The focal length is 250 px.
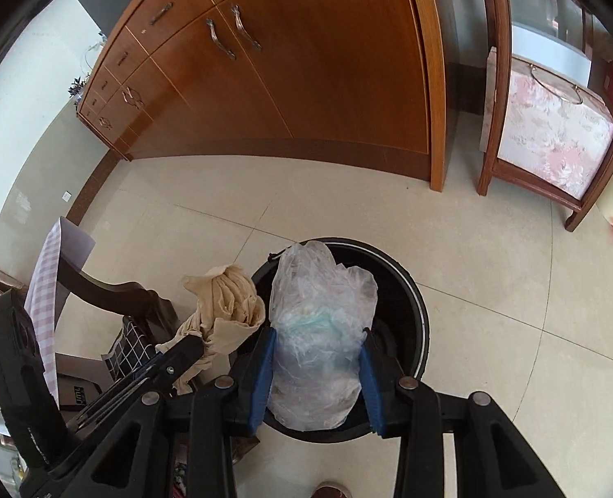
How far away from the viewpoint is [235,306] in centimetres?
13.9

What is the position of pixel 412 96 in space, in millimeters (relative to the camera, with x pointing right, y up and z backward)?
(195, 293, -382)

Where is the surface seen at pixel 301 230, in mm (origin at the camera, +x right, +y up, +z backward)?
(-12, 49, -649)

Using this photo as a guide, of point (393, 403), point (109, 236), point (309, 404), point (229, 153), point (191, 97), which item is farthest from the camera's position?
point (109, 236)

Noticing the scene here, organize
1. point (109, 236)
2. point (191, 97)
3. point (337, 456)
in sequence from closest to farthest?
point (337, 456) → point (191, 97) → point (109, 236)

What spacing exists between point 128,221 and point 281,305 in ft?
4.76

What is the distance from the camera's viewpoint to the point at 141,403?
0.183 feet

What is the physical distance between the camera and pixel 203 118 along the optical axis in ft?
2.52

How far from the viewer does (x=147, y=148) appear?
50.93 inches

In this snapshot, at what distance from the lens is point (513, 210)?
1.503 feet

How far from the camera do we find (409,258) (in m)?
0.51

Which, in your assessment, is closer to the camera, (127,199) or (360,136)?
(360,136)

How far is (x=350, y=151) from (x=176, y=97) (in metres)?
0.65

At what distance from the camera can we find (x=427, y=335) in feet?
0.73

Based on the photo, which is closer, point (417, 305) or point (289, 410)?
point (289, 410)

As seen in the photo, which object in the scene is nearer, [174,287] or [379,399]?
[379,399]

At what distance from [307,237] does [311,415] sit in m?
0.55

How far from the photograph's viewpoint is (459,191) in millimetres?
533

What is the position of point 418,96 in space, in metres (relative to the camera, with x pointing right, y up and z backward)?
(0.204, 0.290, -0.375)

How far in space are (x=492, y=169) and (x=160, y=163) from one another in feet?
5.31

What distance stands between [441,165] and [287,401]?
55.8 cm

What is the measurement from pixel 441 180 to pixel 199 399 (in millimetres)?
614

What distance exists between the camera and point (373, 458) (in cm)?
34.3
